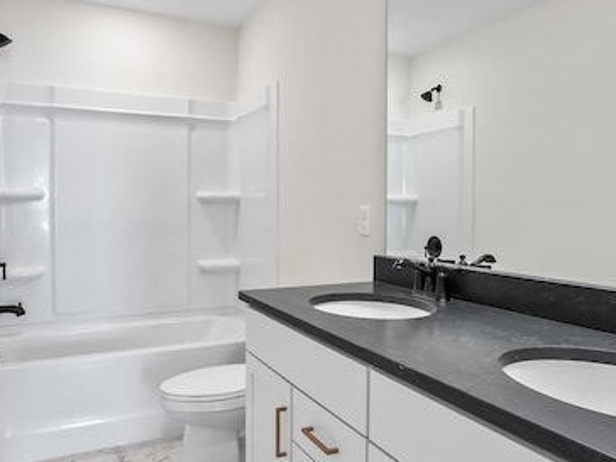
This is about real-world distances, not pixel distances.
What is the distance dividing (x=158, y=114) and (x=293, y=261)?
57.6 inches

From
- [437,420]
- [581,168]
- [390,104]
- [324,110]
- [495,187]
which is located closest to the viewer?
[437,420]

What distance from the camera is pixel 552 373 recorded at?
3.41ft

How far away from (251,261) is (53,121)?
4.87 feet

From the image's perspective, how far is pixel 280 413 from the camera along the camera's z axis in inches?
57.1

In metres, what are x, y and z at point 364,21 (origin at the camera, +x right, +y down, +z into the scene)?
(0.24, -0.88, 2.16)

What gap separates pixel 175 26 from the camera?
3.49m

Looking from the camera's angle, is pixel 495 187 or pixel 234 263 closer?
pixel 495 187

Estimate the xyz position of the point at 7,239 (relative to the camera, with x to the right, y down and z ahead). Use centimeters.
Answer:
(-177, 5, 313)

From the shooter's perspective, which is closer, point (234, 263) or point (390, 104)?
point (390, 104)

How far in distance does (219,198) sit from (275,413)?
230cm

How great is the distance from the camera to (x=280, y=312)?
56.5 inches

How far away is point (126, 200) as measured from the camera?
11.3 feet

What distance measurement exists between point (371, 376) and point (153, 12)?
3111mm

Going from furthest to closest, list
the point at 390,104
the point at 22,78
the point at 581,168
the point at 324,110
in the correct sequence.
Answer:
1. the point at 22,78
2. the point at 324,110
3. the point at 390,104
4. the point at 581,168

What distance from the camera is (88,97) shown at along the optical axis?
3239 millimetres

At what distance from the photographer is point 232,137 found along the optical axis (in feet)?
12.0

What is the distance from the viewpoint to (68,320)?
329 centimetres

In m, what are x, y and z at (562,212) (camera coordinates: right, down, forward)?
(0.69, -0.05, 1.36)

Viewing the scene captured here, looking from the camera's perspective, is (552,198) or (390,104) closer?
(552,198)

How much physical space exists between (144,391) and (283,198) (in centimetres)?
126

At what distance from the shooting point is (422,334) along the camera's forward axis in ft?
3.78

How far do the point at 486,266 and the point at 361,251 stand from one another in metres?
0.70
